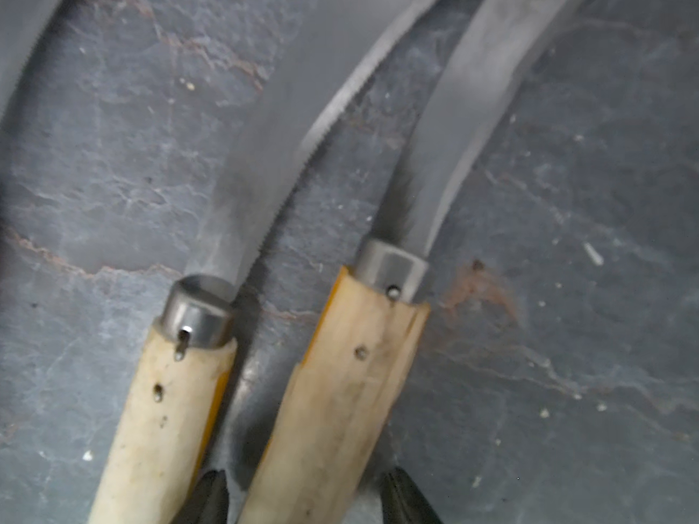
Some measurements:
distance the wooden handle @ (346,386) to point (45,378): 90 millimeters
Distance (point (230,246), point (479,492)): 86 millimeters
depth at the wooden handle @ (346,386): 74 millimeters
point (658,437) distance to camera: 94 millimeters
